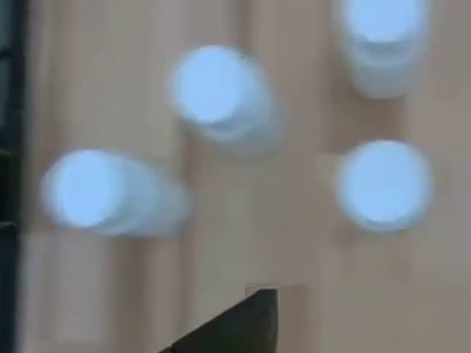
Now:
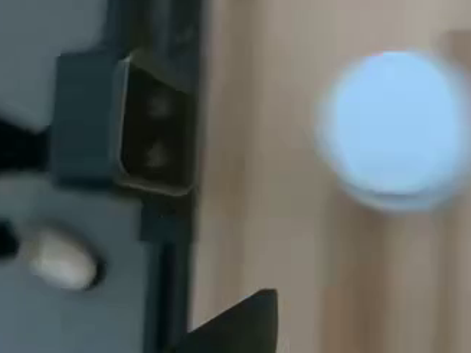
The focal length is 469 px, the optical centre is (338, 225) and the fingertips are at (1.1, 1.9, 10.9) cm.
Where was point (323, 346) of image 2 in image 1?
[100, 322]
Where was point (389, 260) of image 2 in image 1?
[146, 267]
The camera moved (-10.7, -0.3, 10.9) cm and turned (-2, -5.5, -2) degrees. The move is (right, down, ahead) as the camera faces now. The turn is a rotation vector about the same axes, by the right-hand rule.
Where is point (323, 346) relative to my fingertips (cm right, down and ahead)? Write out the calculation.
In image 1: (100, 322)
Lens distortion: small
Without the rotation = (100, 322) rotated by (2, 5.5, 2) degrees = (153, 294)
Shift in x = 153 - 323 = -170 px
Pixels from centre = 153 - 338 = -185 px
Depth = (focal length * move right - pixels from centre * move ahead) / shift = (469 * (-10.7) - (-185) * 10.9) / (-170) = (-5018.3 - (-2016.5)) / (-170) = -3001.8 / (-170) = 17.7 cm
Right of the camera = (x - centre x) * depth / focal length = (323 - 338) * 17.7 / 469 = -0.6 cm
Down from the camera = (y - centre y) * depth / focal length = (346 - 225) * 17.7 / 469 = 4.6 cm
Offset = (right, down, depth) - fingertips = (-0.6, 4.6, 17.7) - (1.1, 1.9, 10.9) = (-1.7, 2.7, 6.8) cm
Between the fingers? no
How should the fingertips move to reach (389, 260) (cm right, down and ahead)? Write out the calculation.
In image 1: (146, 267)
Lens distortion: small
Without the rotation = (146, 267) rotated by (2, 5.5, 2) degrees = (196, 244)
Shift in x = 196 - 389 = -193 px
Pixels from centre = 196 - 338 = -142 px
Depth = (focal length * move right - pixels from centre * move ahead) / shift = (469 * (-10.7) - (-142) * 10.9) / (-193) = (-5018.3 - (-1547.8)) / (-193) = -3470.5 / (-193) = 18.0 cm
Right of the camera = (x - centre x) * depth / focal length = (389 - 338) * 18.0 / 469 = 2.0 cm
Down from the camera = (y - centre y) * depth / focal length = (260 - 225) * 18.0 / 469 = 1.3 cm
Offset = (right, down, depth) - fingertips = (2.0, 1.3, 18.0) - (1.1, 1.9, 10.9) = (0.9, -0.6, 7.1) cm
Between the fingers? no
